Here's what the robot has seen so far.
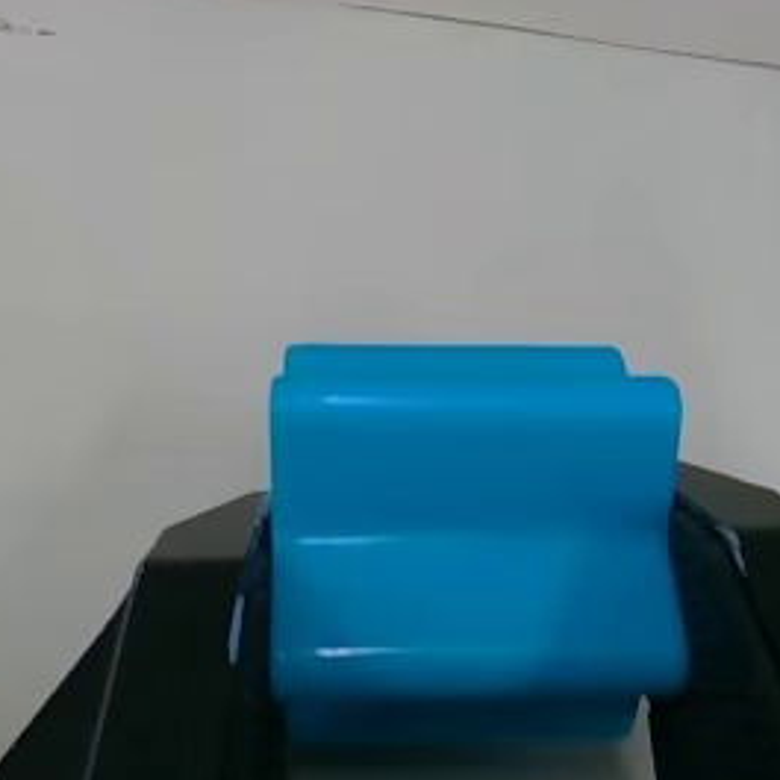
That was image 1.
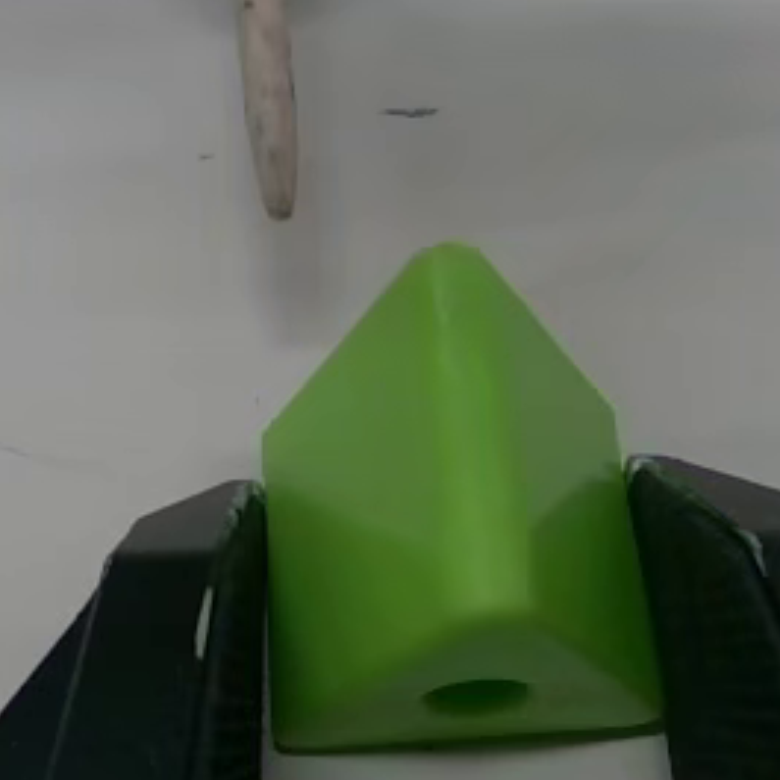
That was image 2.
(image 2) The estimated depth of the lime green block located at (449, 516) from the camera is 0.078 metres.
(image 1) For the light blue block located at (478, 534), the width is 0.029 metres.
